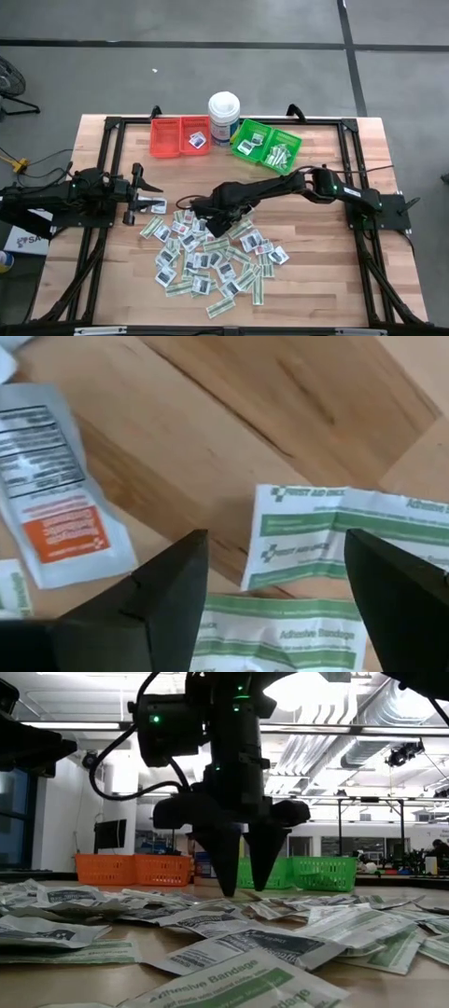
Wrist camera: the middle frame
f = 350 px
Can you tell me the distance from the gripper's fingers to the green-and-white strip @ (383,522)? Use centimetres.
roughly 3.9 cm
